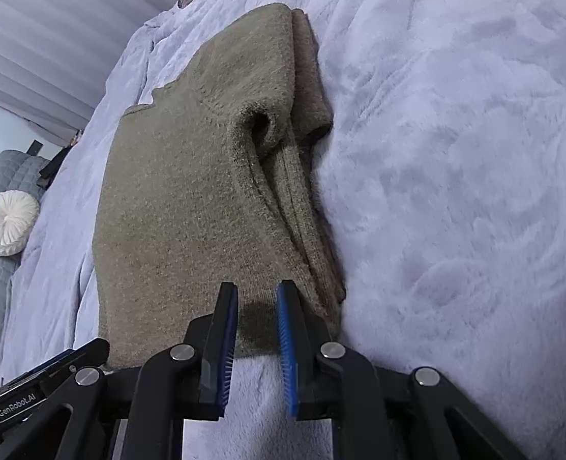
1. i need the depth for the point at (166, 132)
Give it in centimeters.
21.7 centimeters
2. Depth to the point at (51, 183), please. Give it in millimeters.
1345 millimeters
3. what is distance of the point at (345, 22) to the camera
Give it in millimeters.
170 millimeters
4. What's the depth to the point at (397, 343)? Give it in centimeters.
7.9 centimeters
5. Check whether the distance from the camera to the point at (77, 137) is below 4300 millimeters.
yes
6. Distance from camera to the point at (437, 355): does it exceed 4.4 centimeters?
yes
